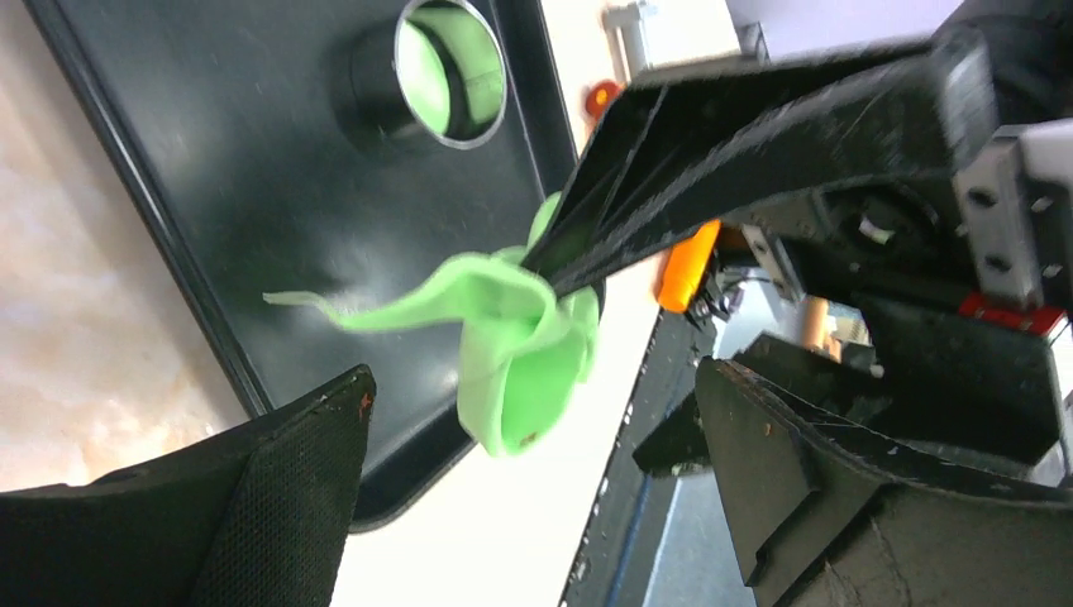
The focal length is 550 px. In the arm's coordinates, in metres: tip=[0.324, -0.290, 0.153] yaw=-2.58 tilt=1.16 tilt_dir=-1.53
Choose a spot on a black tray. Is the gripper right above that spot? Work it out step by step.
Black tray: at (285, 208)
Where the gripper would land: (502, 371)
Offset right in the picture ≈ -0.014 m
Offset up in the picture ≈ 0.063 m
Picture right, in the arm's axes = (cos(yaw), sin(yaw)) = (cos(-2.58), sin(-2.58)) = (-0.846, -0.533)
Picture up, in the arm's axes = (-sin(yaw), cos(yaw)) = (0.533, -0.846)
Move = offset right × picture right + offset up × picture up = -0.014 × (-0.846, -0.533) + 0.063 × (0.533, -0.846) = (0.045, -0.046) m
Target = tip + move = (0.324, -0.290) + (0.045, -0.046) = (0.369, -0.336) m
Distance to move = √(0.045² + (-0.046)²) = 0.064 m
Lined up (within 0.02 m)? 0.064 ≥ 0.02, so no
